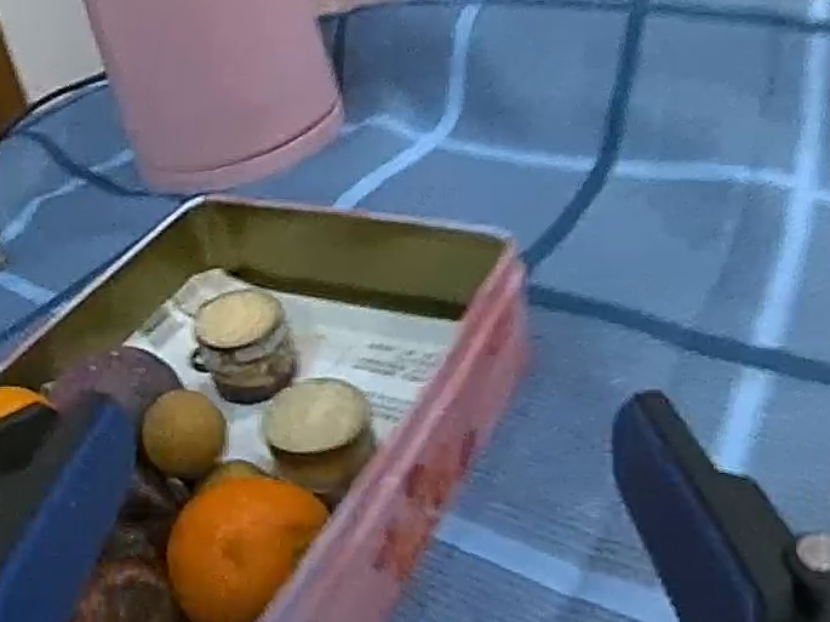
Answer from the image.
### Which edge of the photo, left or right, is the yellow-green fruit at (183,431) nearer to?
Left

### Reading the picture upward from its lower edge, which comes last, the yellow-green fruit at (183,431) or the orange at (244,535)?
The yellow-green fruit

